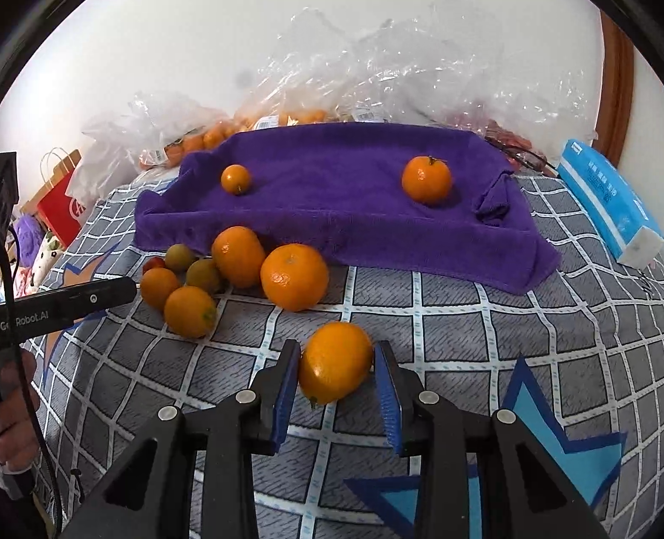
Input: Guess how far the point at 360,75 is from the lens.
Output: I'd say 0.302 m.
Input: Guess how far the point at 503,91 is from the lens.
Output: I'd say 0.294 m.
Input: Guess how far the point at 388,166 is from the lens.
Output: I'd say 0.265 m.
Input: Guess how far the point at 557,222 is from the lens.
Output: I'd say 0.187 m.
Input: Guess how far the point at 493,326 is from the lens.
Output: I'd say 0.128 m.
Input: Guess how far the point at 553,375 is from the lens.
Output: I'd say 0.100 m.
